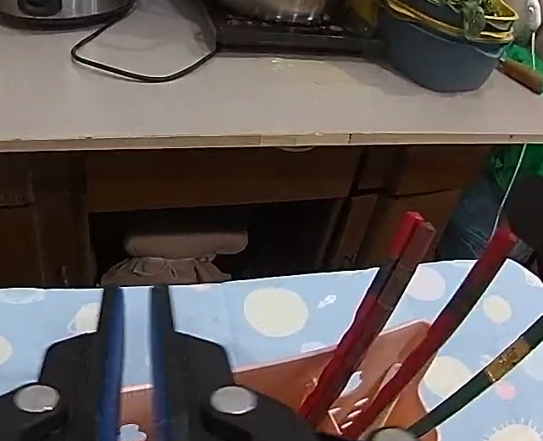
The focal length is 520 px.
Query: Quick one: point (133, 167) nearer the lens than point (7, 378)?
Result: no
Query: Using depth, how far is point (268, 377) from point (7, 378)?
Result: ~224mm
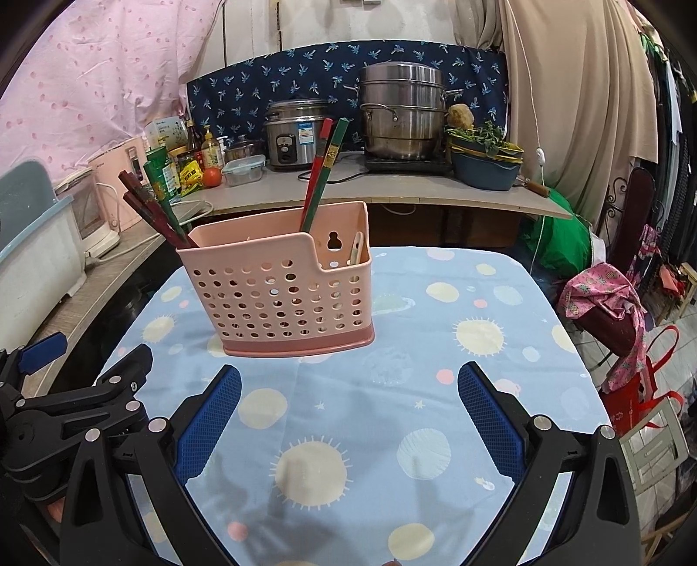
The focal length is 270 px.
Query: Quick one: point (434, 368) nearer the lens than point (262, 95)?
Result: yes
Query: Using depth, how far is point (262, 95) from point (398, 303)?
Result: ~1132mm
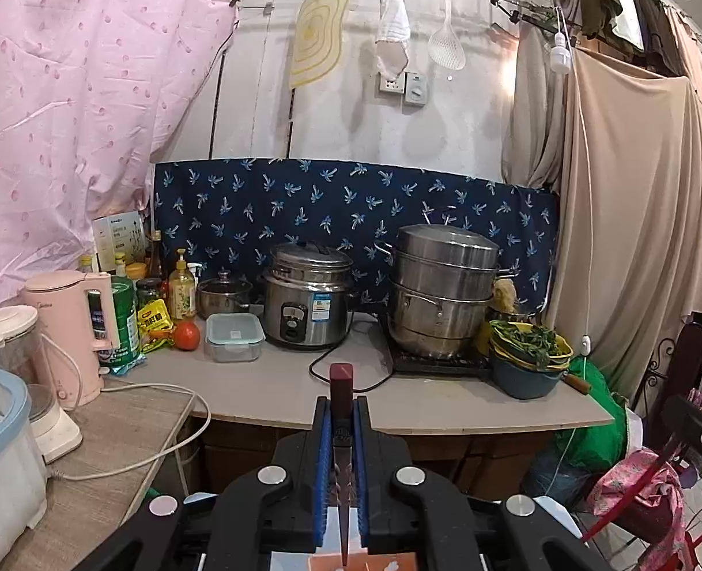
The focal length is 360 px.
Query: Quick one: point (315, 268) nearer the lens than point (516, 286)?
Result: yes
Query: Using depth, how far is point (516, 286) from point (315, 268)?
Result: ~715mm
